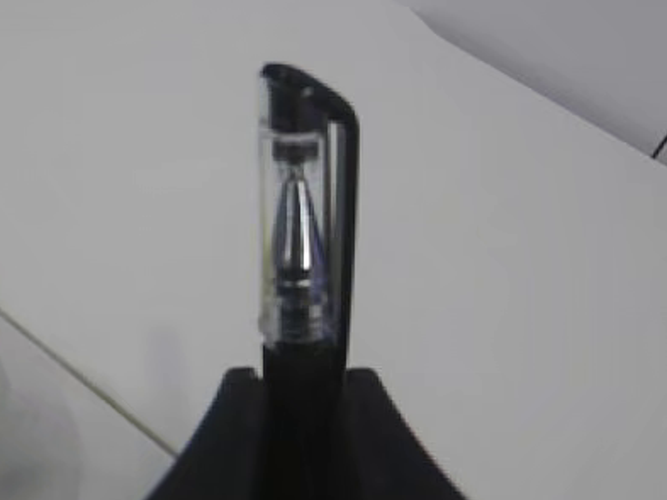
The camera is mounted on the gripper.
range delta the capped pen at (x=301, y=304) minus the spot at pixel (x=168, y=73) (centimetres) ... -54.1
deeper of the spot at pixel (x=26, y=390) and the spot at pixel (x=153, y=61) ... spot at pixel (x=153, y=61)
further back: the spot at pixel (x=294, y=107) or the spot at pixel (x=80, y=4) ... spot at pixel (x=80, y=4)
